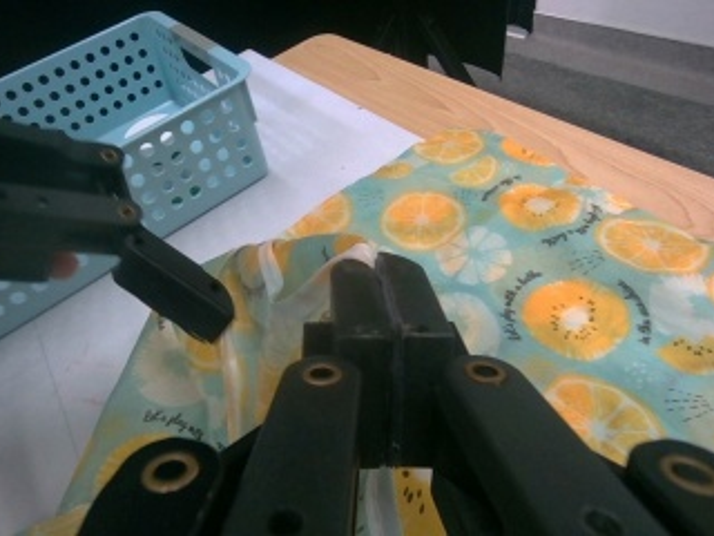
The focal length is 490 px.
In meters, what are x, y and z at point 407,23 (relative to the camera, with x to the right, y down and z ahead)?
(0.141, -0.699, 1.391)

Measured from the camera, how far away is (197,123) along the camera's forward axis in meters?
0.306

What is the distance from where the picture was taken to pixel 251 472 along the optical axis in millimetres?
53

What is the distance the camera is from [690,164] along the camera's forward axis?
118.2 cm

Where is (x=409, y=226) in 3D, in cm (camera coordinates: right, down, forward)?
(3.2, -2.6, 30.5)

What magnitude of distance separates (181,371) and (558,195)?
0.784 ft

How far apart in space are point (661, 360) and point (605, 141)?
7.67 inches

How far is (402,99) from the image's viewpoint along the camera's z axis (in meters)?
0.443

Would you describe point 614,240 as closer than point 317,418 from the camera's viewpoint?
No

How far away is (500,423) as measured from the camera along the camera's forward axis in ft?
0.205

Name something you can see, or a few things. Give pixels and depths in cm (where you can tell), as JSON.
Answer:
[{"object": "basket", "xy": [190, 101]}, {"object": "bag", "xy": [572, 280], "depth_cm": 25.9}]

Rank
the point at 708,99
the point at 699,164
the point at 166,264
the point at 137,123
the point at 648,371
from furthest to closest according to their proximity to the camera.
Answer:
1. the point at 708,99
2. the point at 699,164
3. the point at 137,123
4. the point at 648,371
5. the point at 166,264

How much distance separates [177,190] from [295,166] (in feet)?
0.307

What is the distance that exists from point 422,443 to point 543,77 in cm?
166.3

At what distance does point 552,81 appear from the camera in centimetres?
149.7

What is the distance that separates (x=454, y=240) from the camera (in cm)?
29.2

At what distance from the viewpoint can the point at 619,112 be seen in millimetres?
1347
